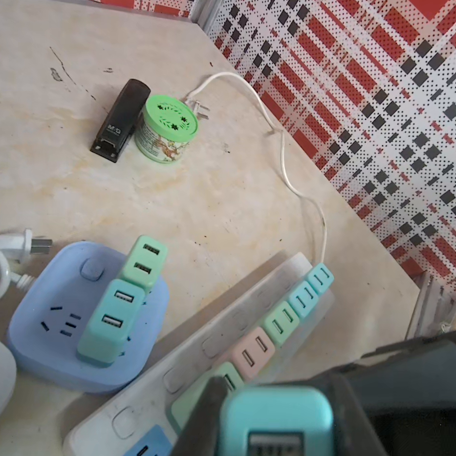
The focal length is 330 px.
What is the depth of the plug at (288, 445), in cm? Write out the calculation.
True size ~ 2.5 cm
Endpoints: (218, 445), (334, 445)
Apparent size = 334 - 218 = 116 px
Depth = focal length * true size / apparent size = 330 * 2.5 / 116 = 7.1 cm
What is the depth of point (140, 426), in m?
0.231
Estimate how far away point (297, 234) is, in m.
0.509
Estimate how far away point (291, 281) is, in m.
0.400
